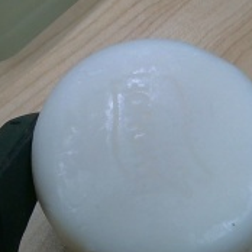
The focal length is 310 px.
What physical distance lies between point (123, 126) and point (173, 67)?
0.020 m

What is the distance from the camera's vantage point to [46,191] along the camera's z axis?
0.237 feet

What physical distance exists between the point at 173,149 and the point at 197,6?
0.357 feet

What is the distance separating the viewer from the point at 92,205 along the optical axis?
0.069 metres

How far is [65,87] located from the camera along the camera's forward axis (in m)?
0.080

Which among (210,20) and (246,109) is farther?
(210,20)

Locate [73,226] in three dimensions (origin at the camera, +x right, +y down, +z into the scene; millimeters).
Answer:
(-12, 22, 69)

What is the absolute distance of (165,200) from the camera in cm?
6.9

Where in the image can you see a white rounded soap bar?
(157,159)

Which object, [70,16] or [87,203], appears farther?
[70,16]

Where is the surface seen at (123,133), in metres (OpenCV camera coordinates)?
(-0.001, 0.002, 0.073)

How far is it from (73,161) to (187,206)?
2.7 cm

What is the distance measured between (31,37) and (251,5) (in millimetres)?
109

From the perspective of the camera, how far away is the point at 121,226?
6.7cm

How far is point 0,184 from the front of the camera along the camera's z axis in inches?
2.61

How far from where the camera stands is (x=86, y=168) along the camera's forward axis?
0.235ft

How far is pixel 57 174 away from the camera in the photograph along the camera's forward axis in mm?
72
